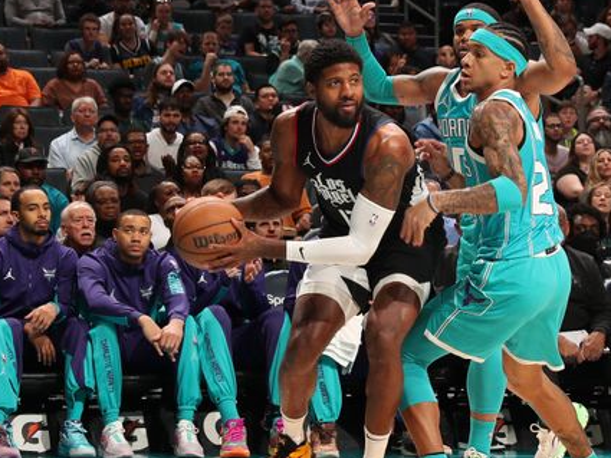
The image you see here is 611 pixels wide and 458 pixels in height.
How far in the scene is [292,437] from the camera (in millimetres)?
6595

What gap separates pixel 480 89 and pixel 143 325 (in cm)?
310

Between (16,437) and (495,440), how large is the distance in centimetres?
282

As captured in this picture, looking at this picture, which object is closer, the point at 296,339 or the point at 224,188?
the point at 296,339

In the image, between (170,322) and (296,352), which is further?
(170,322)

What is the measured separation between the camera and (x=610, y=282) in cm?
1017

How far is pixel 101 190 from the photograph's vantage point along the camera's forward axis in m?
9.99

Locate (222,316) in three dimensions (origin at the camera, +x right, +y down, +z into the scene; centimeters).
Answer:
(-47, 49, 915)

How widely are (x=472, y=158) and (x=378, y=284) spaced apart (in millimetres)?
628

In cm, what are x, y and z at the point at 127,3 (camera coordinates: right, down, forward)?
(-166, -211, 1533)

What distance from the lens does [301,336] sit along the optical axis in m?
6.44

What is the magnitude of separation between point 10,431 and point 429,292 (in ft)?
9.96

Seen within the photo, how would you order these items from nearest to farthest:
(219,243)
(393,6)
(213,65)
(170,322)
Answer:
1. (219,243)
2. (170,322)
3. (213,65)
4. (393,6)

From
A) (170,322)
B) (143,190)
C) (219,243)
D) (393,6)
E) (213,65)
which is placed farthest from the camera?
(393,6)

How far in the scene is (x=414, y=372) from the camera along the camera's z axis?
643cm

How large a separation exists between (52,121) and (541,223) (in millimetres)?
7635

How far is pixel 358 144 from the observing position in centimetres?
642

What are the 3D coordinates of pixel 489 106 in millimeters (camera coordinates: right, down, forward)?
(693, -461, 6095)

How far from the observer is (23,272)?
9.13m

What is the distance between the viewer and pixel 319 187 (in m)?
6.58

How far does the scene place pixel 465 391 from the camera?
31.4 feet

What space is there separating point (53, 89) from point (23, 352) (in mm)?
4918
